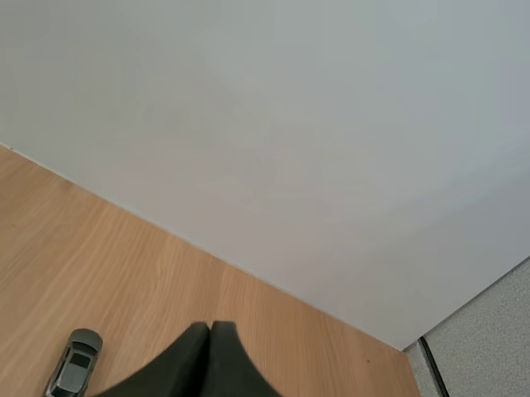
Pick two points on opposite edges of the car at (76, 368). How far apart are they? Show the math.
Real span ≈ 2.4 cm
Opposite edges: (59, 361), (90, 374)
Span in the image = sqrt((90 - 59)^2 + (374 - 361)^2) = 34 px
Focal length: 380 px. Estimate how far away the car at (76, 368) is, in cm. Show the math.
Distance = focal length * real span / span in the image = 380 * 2.4 / 34 = 26.8 cm
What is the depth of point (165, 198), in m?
0.451
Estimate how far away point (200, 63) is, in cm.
36.1
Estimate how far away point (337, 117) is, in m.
0.388
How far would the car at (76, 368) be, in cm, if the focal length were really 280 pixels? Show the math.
Distance = focal length * real span / span in the image = 280 * 2.4 / 34 = 19.8 cm
